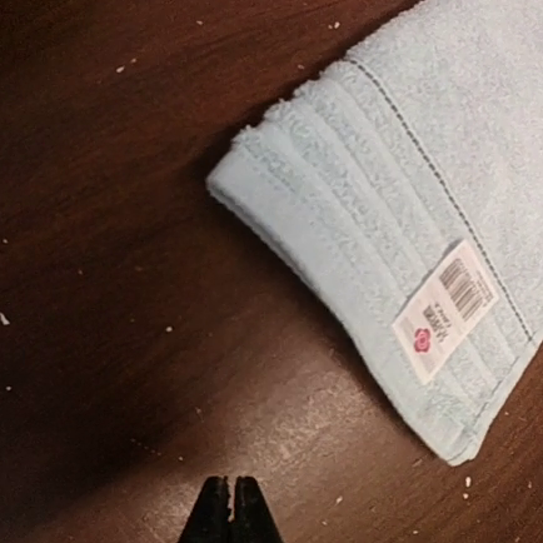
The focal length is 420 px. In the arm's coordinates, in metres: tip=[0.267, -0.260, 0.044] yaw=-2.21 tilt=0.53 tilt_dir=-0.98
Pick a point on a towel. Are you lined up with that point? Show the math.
Towel: pixel (458, 133)
Spot straight below the gripper: (208, 450)
Offset right in the picture ~ 0.102 m
Offset up in the picture ~ 0.117 m
Picture right, in the arm's axes = (cos(yaw), sin(yaw)) = (cos(-2.21), sin(-2.21)) = (-0.597, -0.803)
Picture up, in the arm's axes = (-sin(yaw), cos(yaw)) = (0.803, -0.597)
Move = offset right * picture right + offset up * picture up = 0.102 * (-0.597, -0.803) + 0.117 * (0.803, -0.597) = (0.033, -0.152) m
Target = tip + move = (0.267, -0.260) + (0.033, -0.152) = (0.300, -0.412) m
Length of the move = sqrt(0.033**2 + (-0.152)**2) = 0.156 m
Lined up (within 0.02 m)? 0.156 >= 0.02, so no
